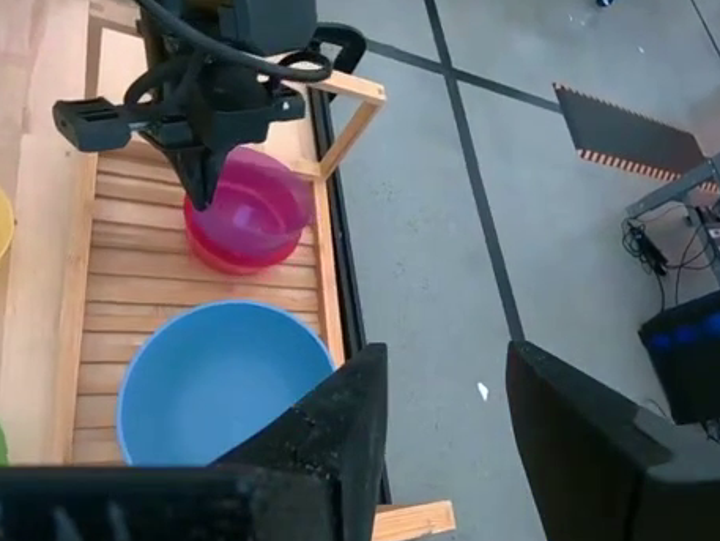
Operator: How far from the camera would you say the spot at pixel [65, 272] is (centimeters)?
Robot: 46.5 centimeters
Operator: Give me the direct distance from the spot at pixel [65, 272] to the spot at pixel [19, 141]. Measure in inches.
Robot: 5.4 inches
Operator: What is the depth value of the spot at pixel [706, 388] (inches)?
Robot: 77.6 inches
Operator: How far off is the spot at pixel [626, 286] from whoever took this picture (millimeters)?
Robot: 2307 millimeters
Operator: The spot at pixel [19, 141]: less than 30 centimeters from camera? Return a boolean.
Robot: False
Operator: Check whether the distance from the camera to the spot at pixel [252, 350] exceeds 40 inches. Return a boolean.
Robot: False
